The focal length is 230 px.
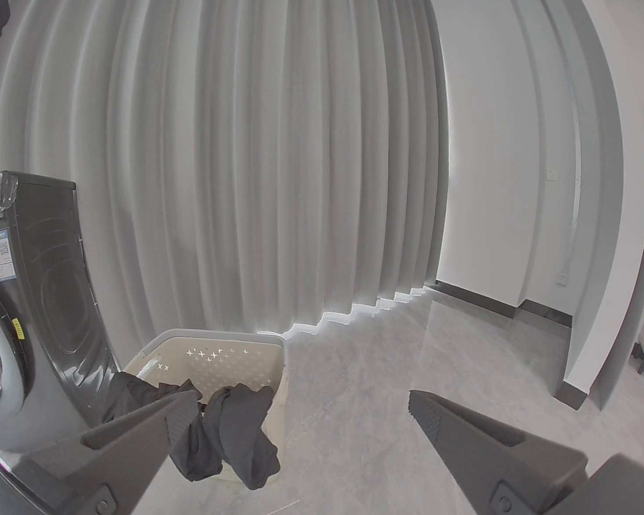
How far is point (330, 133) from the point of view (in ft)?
3.78

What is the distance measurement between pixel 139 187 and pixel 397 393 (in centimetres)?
126.3

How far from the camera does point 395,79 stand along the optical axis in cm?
124.0

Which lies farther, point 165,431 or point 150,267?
point 150,267

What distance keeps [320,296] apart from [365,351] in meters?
0.38

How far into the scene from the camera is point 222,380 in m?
0.60

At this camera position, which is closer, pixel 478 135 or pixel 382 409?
pixel 382 409

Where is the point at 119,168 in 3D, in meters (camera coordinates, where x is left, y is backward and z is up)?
(0.745, -0.644, 0.355)

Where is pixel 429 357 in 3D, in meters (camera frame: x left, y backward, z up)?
(-0.535, -1.007, -0.479)

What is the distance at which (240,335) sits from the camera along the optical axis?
0.58 metres

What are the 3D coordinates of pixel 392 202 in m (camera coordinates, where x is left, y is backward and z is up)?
(-0.448, -1.423, 0.348)

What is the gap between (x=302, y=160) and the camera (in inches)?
41.26

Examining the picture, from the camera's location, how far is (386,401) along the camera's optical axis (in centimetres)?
75.3

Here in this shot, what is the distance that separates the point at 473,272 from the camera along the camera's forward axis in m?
1.64

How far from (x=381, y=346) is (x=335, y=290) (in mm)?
421

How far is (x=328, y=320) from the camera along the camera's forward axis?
1.38 metres

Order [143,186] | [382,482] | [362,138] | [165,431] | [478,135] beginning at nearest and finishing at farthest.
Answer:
[165,431]
[382,482]
[143,186]
[362,138]
[478,135]

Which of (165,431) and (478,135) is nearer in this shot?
(165,431)

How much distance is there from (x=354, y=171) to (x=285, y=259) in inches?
23.55

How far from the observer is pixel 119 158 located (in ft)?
2.08

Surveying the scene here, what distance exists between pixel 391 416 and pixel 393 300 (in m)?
1.00

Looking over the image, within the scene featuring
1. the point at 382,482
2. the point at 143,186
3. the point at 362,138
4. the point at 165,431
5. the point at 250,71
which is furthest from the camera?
the point at 362,138

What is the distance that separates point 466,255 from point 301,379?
1.57 meters
